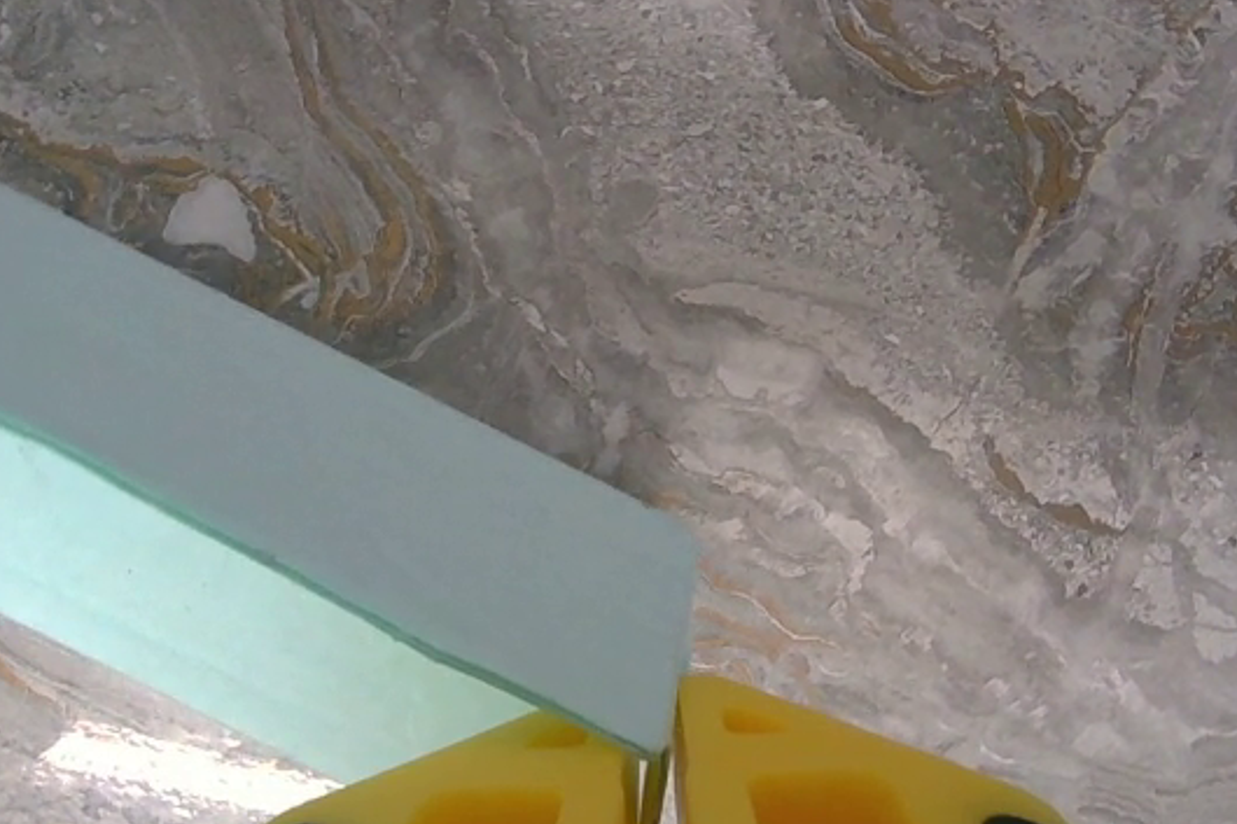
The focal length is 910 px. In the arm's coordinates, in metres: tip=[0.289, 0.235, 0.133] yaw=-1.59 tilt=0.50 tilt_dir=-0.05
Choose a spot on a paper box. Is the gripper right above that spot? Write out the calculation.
Paper box: pixel (313, 496)
Where the gripper would land: (641, 563)
Error right in the picture ≈ -0.038 m
Error up in the picture ≈ 0.023 m
Picture right, in the arm's axes = (cos(yaw), sin(yaw)) = (cos(-1.59), sin(-1.59)) = (-0.019, -1.000)
Picture up, in the arm's axes = (-sin(yaw), cos(yaw)) = (1.000, -0.019)
Move = error right × picture right + error up × picture up = -0.038 × (-0.019, -1.000) + 0.023 × (1.000, -0.019) = (0.024, 0.038) m
New position = tip + move = (0.289, 0.235) + (0.024, 0.038) = (0.313, 0.273) m
Length of the move = √(0.024² + 0.038²) = 0.045 m
Lined up (within 0.02 m)? 0.045 ≥ 0.02, so no
